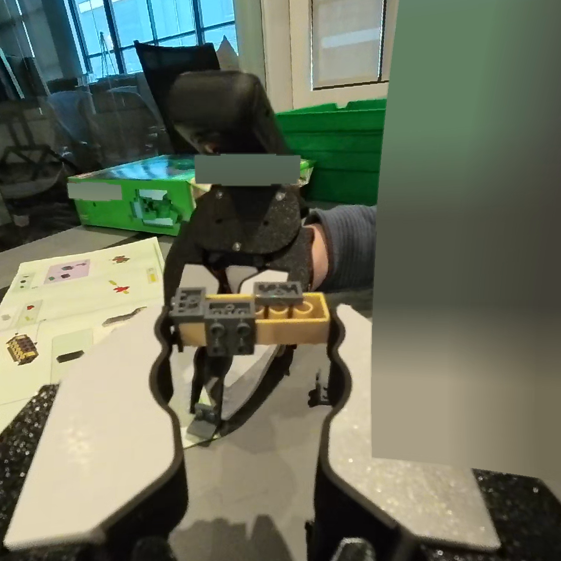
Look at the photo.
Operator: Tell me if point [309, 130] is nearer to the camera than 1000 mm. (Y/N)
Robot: Y
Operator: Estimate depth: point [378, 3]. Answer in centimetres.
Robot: 397.8 cm
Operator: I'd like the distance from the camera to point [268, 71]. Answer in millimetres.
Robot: 4195 mm
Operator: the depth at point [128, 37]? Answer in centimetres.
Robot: 526.5 cm
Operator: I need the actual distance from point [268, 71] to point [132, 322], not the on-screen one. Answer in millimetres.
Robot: 4548 mm
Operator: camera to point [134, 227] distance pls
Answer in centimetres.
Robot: 59.2 cm
